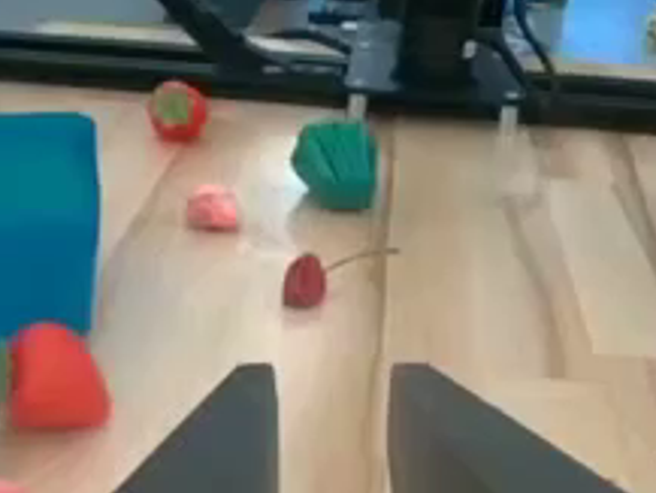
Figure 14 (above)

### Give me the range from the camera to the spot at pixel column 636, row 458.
15 inches

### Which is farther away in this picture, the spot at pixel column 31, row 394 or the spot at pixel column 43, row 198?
the spot at pixel column 43, row 198

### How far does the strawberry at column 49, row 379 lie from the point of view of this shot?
14 inches

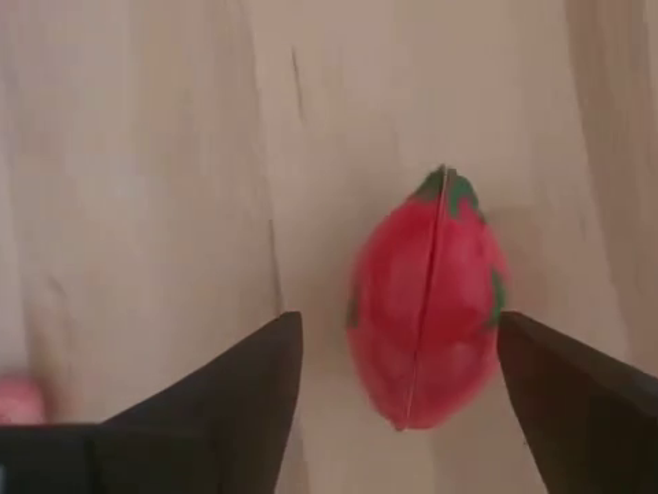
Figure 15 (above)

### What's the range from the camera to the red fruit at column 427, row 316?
4 inches

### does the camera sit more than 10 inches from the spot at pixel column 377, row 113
no

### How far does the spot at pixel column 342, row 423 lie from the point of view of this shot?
7 inches

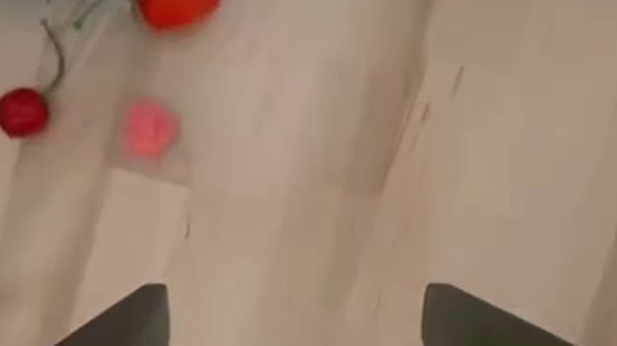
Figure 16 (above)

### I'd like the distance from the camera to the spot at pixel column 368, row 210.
12 inches

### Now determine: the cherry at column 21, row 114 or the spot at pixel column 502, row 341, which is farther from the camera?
the cherry at column 21, row 114

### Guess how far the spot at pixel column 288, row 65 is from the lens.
12 inches

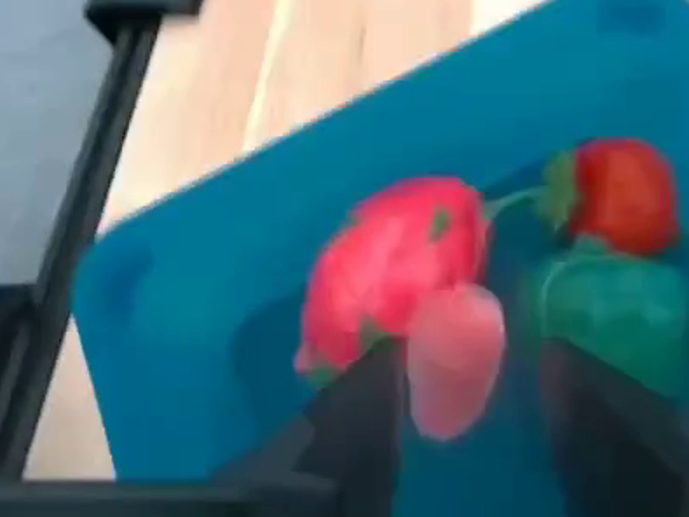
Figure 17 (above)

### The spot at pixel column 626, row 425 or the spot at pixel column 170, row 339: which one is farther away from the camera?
the spot at pixel column 170, row 339

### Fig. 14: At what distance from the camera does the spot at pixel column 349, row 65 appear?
29 inches

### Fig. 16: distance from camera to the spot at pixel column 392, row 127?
12 inches

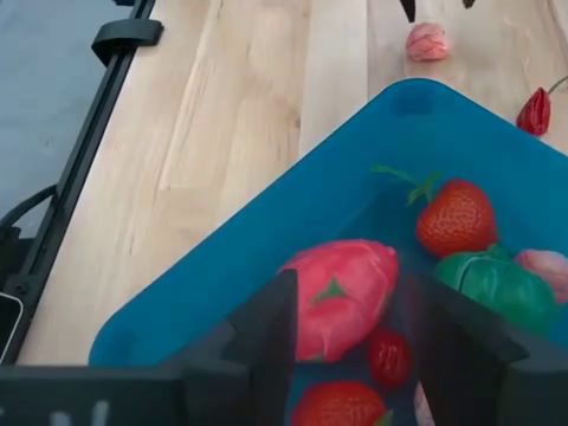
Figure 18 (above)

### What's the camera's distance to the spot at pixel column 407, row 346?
6 inches

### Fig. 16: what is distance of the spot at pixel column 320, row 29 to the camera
12 inches

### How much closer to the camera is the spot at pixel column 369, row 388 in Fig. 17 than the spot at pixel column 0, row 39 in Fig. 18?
76 inches

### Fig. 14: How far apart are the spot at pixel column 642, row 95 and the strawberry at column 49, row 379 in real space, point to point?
21 inches

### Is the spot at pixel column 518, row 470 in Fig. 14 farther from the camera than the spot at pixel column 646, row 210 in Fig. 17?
no

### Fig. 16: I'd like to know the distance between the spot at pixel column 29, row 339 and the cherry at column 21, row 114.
5 inches

